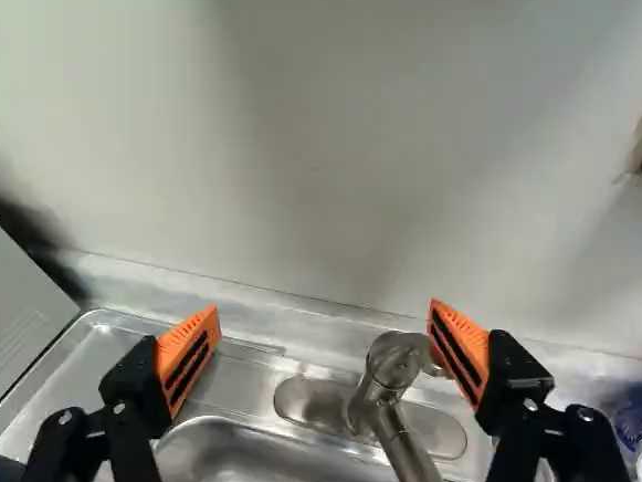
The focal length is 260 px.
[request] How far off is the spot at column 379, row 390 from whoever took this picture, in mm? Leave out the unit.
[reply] 246
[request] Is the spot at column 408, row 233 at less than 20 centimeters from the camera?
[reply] Nope
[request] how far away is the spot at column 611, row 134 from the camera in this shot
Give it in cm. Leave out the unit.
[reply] 18.5
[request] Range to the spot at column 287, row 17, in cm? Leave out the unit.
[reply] 18.4
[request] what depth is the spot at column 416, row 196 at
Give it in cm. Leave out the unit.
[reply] 25.0
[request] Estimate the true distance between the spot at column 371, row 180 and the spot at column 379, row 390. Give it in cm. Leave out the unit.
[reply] 19.9
